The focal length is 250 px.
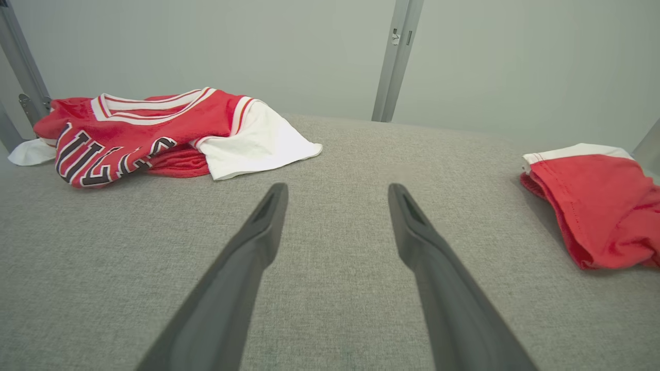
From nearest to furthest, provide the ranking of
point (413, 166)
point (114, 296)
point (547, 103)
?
point (114, 296), point (413, 166), point (547, 103)

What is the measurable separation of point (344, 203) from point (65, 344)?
218 mm

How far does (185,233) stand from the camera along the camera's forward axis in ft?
0.67

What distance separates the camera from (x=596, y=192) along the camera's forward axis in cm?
24.8

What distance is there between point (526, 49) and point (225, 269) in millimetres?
898

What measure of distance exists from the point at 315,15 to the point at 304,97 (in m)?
0.19

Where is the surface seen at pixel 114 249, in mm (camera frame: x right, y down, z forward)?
(-163, 54, 185)

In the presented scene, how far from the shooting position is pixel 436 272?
71 mm

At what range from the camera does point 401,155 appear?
333 millimetres

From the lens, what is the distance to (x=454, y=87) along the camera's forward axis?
0.71 meters

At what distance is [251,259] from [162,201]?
198 millimetres

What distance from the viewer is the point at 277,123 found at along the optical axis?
31.5 cm

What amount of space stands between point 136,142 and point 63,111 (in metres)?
0.12

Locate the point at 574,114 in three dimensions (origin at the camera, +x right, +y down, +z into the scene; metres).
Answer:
(0.808, -0.209, 0.798)

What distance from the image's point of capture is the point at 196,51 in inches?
23.09

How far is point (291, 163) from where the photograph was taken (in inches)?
11.52

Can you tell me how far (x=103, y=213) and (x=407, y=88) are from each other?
695 millimetres

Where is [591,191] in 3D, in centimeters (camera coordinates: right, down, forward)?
(27.3, 1.4, 25.0)

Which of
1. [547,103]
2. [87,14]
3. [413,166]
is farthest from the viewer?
[547,103]

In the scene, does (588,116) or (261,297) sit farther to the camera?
(588,116)

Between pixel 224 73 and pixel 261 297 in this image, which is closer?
pixel 261 297

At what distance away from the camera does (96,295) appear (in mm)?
159
